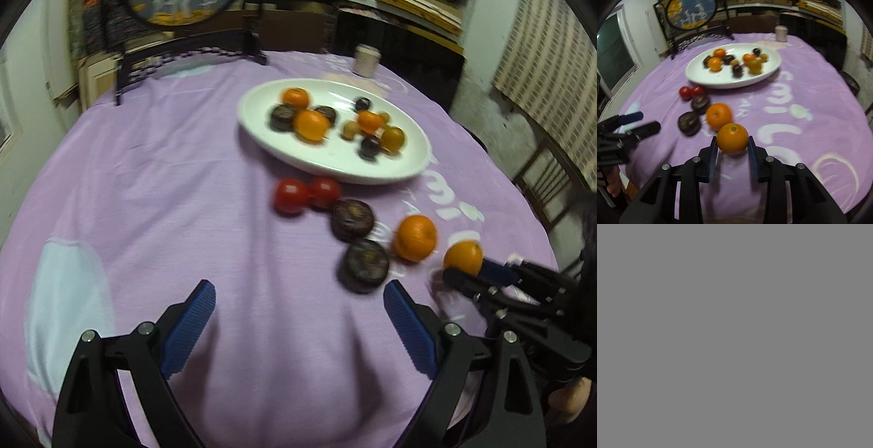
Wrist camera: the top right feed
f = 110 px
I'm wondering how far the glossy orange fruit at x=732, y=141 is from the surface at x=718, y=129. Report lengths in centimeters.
4.9
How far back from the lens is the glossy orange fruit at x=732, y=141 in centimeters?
10.2
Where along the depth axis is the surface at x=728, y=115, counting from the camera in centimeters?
14.5
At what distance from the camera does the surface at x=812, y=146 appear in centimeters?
11.8
